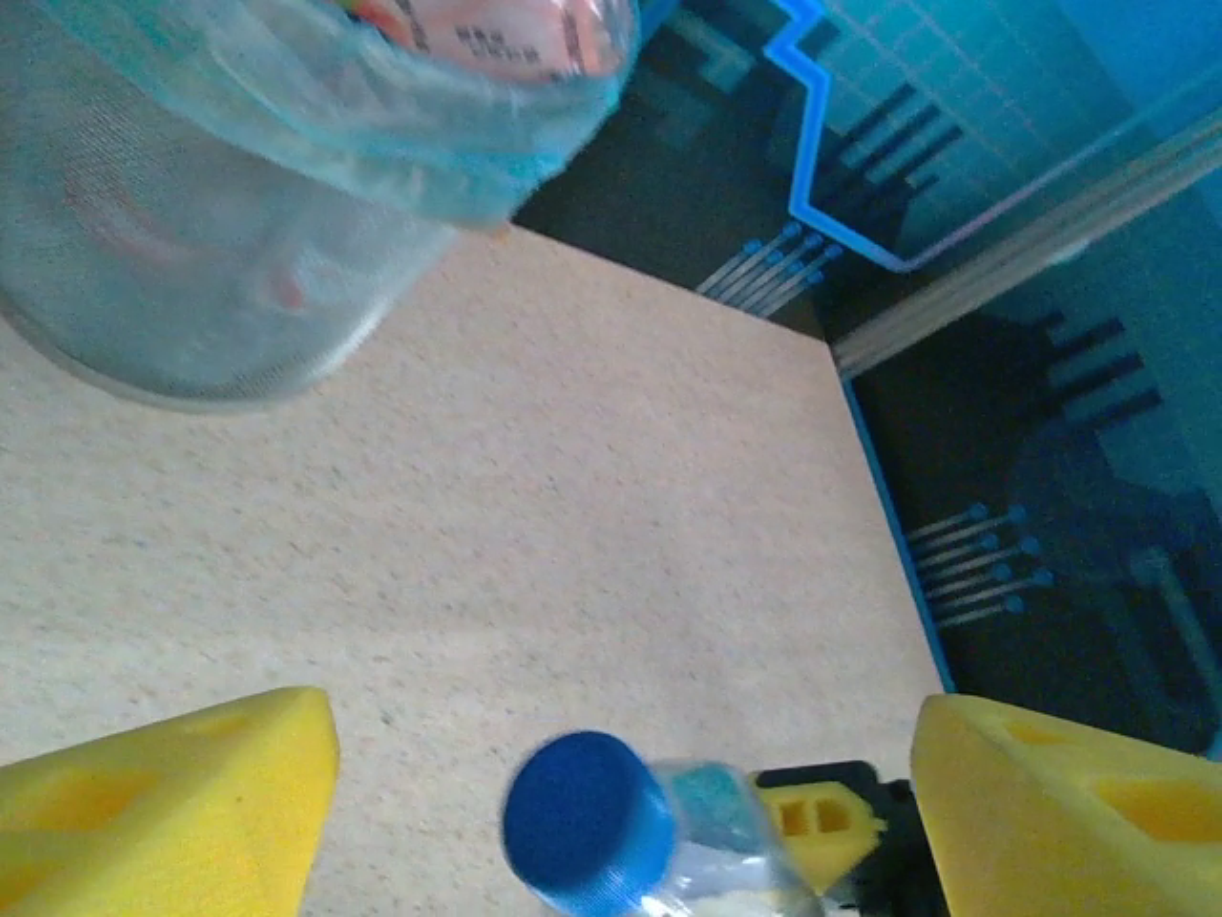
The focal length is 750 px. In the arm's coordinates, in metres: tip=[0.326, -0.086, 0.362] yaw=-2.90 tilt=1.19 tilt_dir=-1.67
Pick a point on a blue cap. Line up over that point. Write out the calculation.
Blue cap: at (587, 820)
Spot straight below the gripper: (106, 882)
Offset right in the picture ≈ 0.027 m
Offset up in the picture ≈ -0.004 m
Picture right, in the arm's axes = (cos(yaw), sin(yaw)) = (cos(-2.90), sin(-2.90)) = (-0.971, -0.239)
Picture up, in the arm's axes = (-sin(yaw), cos(yaw)) = (0.239, -0.971)
Move = offset right × picture right + offset up × picture up = 0.027 × (-0.971, -0.239) + (-0.004) × (0.239, -0.971) = (-0.027, -0.003) m
Goal = tip + move = (0.326, -0.086) + (-0.027, -0.003) = (0.299, -0.089) m
Distance to move = √((-0.027)² + (-0.003)²) = 0.027 m
Lined up already (within 0.02 m)? 0.027 ≥ 0.02, so no
